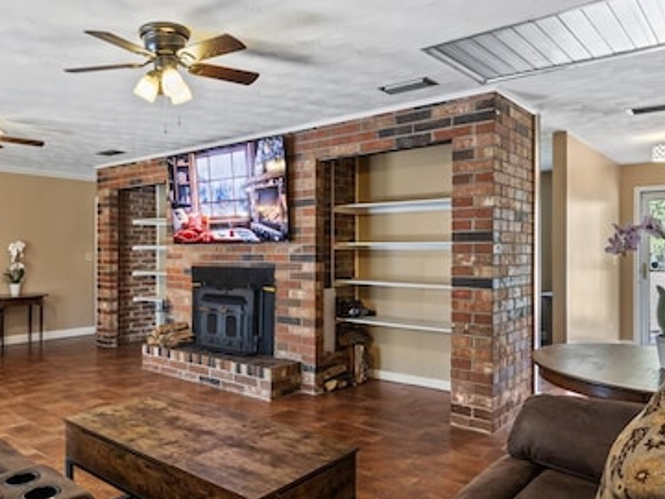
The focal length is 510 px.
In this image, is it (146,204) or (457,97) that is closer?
(457,97)

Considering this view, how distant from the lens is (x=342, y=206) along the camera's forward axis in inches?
187

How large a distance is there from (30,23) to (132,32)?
0.48 meters

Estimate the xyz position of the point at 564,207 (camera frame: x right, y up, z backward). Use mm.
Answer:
(2121, 384, -5191)

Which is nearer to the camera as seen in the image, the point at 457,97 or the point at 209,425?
the point at 209,425

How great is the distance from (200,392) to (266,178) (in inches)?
78.8

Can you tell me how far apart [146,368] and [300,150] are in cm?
269

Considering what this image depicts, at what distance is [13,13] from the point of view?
2222 mm

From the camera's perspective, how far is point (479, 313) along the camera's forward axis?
3.75 m

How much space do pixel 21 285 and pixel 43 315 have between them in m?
0.50

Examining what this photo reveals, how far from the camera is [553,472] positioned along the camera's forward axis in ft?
6.38

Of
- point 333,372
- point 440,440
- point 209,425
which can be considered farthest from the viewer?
point 333,372

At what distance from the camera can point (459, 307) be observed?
3848 mm

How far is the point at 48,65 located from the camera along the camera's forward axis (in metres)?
2.88

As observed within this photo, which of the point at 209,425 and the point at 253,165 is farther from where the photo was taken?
the point at 253,165

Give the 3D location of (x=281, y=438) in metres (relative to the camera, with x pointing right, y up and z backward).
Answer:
(-0.22, -0.79, -2.12)

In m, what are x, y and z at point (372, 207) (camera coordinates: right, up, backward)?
(0.32, 0.36, -4.63)

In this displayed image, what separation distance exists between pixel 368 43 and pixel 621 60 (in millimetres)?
1523

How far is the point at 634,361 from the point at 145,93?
2588 mm

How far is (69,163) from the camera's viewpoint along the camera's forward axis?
618cm

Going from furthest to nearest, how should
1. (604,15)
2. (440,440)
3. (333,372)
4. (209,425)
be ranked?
(333,372) > (440,440) > (604,15) > (209,425)

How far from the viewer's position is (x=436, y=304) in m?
4.69

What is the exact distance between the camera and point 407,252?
15.8 ft
